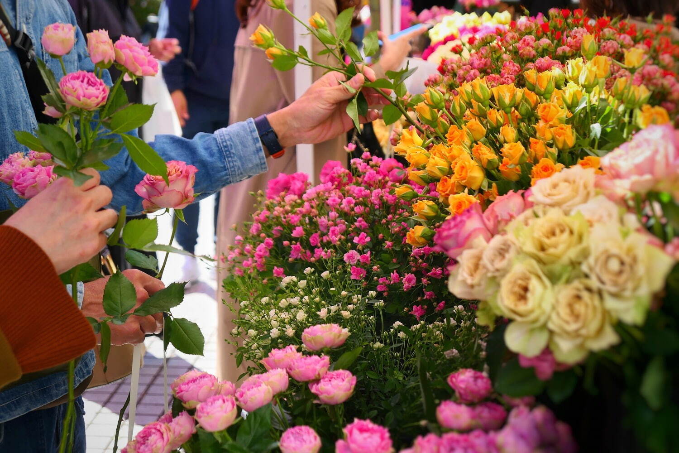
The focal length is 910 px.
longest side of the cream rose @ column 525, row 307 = 3 in
